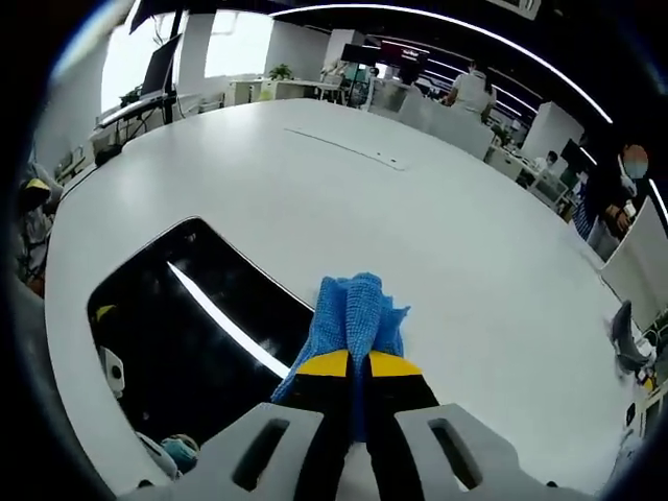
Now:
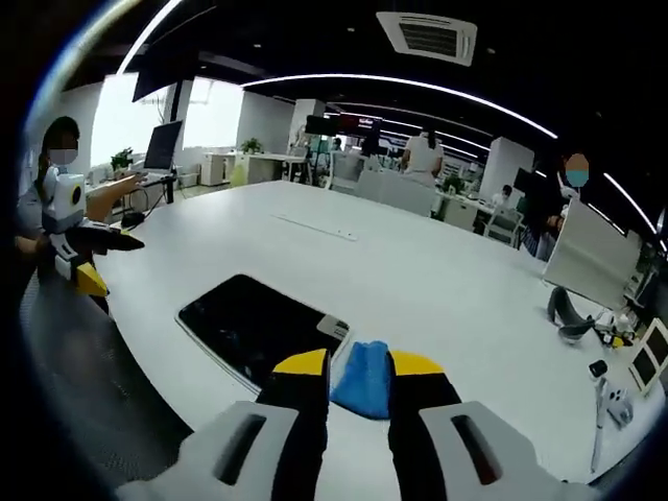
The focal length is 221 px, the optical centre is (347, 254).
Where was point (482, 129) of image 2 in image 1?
[532, 89]
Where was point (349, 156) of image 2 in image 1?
[389, 84]
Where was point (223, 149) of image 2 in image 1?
[249, 76]
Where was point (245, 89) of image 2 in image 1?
[275, 18]
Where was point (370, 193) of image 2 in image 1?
[413, 122]
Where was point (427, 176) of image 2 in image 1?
[476, 117]
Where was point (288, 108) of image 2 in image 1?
[323, 37]
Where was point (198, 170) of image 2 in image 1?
[221, 98]
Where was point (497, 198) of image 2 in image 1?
[540, 162]
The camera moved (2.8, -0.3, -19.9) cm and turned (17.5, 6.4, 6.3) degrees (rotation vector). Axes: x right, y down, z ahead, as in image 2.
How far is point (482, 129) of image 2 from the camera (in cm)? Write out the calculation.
Same point in image 1: (532, 89)
Lens distortion: too large to triangulate
Estimated depth ~ 440.1 cm
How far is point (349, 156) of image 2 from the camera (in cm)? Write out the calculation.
Same point in image 1: (389, 84)
Lens distortion: too large to triangulate
Estimated depth ~ 224.2 cm
